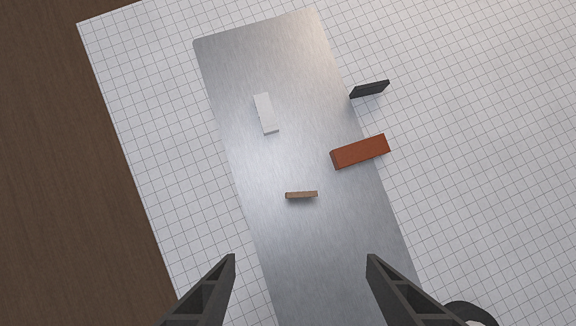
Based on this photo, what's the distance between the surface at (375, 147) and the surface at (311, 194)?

4.9 in

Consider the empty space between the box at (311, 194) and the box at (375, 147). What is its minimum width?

1.9 in

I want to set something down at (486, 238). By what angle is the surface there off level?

0°

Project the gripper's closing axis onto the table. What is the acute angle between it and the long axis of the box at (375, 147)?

19°

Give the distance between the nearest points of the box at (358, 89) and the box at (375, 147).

2.7 in

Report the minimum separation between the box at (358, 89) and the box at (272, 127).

4.8 in

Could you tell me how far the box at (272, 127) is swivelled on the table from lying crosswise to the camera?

73°

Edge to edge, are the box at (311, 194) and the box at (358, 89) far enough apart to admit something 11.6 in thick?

No

